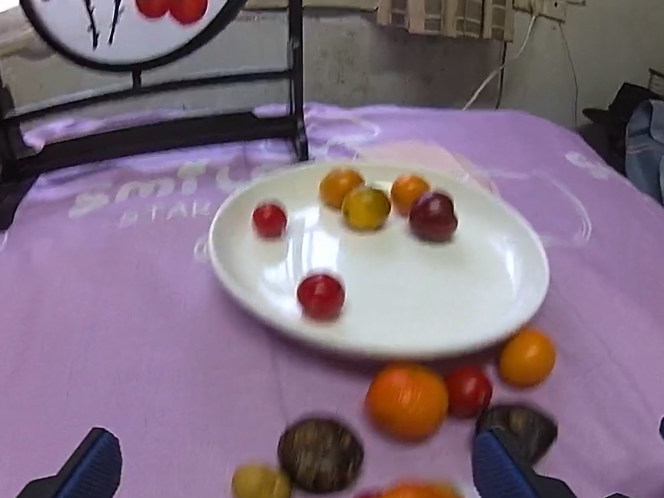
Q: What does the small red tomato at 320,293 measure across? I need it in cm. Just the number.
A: 3.0
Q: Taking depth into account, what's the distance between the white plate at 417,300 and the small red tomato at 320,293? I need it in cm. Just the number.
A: 7.9
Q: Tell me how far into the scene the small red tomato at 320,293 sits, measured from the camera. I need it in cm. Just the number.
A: 27.7
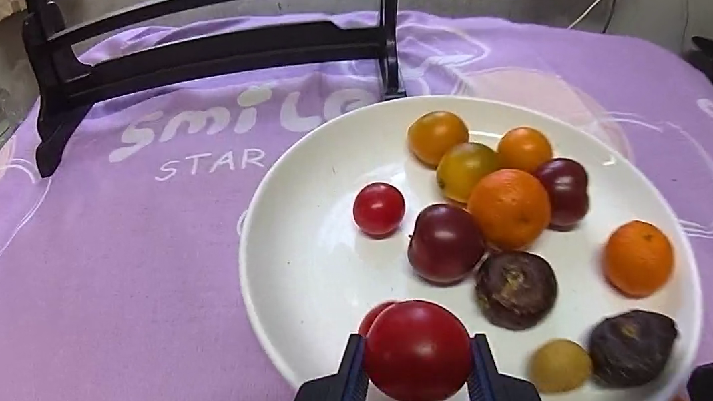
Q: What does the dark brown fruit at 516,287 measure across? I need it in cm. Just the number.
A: 4.1
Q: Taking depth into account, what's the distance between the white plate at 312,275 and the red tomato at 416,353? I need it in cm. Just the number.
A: 12.4
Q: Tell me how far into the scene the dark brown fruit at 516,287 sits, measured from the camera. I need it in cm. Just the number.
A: 19.4
